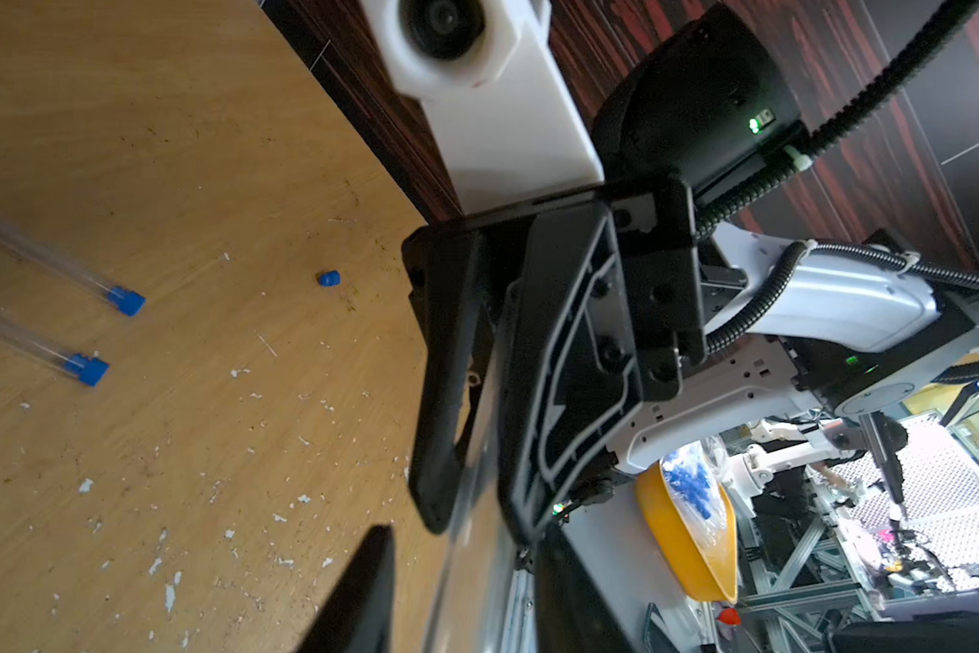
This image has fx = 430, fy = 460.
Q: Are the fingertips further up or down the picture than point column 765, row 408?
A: In the picture, the fingertips appear further down.
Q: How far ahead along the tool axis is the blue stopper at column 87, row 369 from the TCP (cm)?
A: About 17.1 cm, forward only.
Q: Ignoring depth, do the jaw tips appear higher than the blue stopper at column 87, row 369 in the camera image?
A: No.
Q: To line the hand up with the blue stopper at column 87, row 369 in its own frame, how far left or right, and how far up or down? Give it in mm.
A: The gripper should go 243 mm left and 76 mm down.
